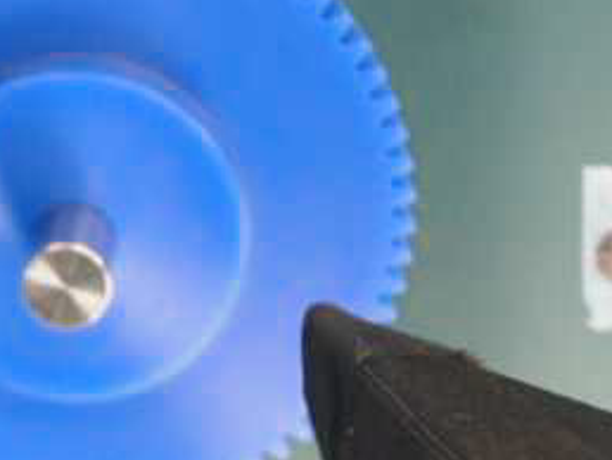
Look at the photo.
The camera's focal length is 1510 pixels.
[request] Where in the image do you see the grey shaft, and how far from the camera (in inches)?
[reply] (72,283), 8.1 inches
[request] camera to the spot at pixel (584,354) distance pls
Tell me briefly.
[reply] Its depth is about 11.9 inches.
